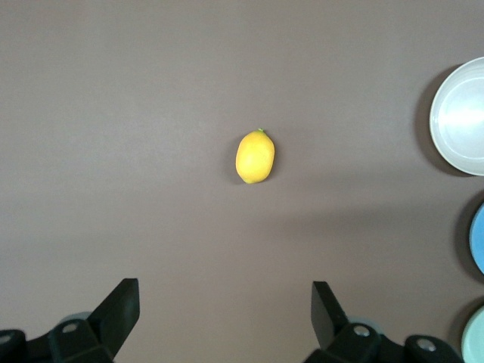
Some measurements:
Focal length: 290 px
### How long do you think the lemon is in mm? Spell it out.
Ninety-one millimetres

